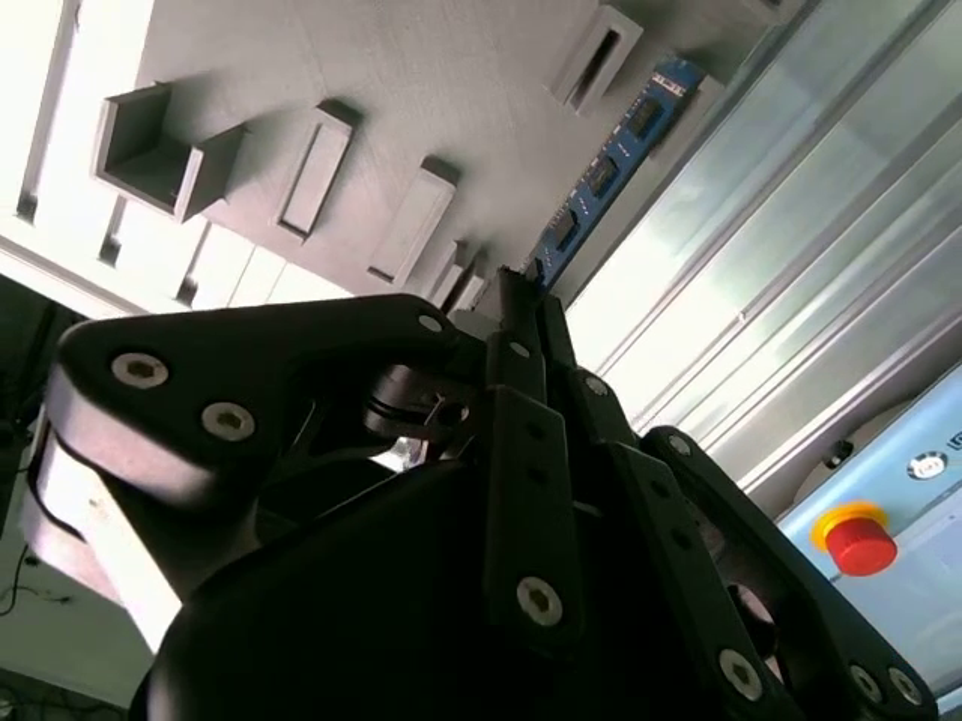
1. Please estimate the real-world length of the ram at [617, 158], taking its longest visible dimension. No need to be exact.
7 cm.
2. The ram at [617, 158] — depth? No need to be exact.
16 cm.
